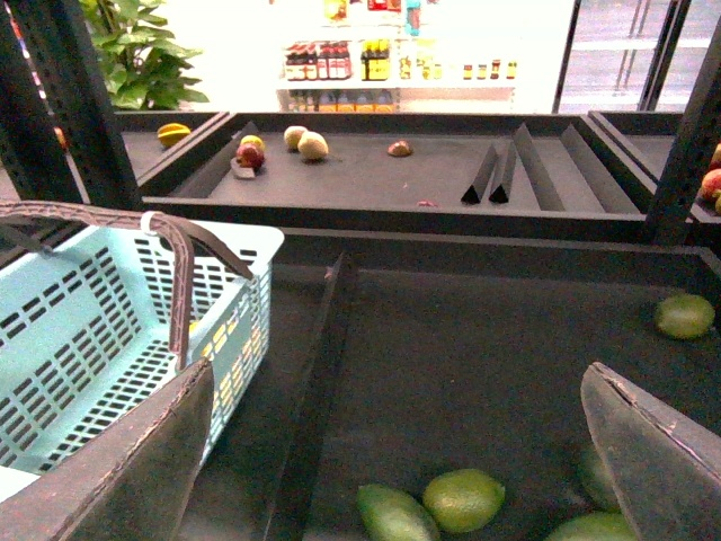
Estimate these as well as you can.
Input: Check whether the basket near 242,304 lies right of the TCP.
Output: no
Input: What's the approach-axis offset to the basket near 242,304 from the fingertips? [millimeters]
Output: That'd be 350 mm.
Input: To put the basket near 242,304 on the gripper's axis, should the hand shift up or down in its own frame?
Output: It's down.
